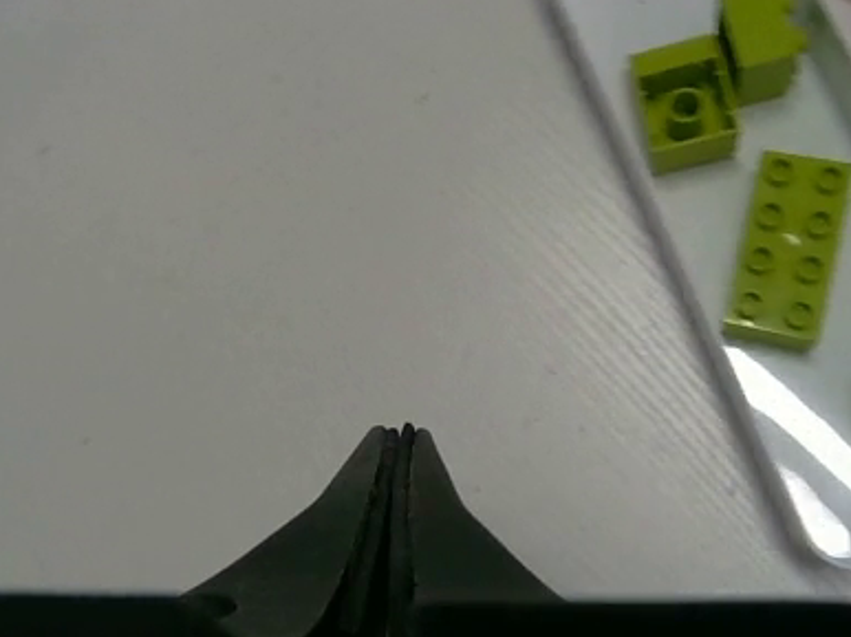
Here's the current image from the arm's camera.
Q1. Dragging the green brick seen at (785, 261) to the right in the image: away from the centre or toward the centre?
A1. Away from the centre.

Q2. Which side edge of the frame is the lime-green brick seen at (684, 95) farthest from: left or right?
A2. Left.

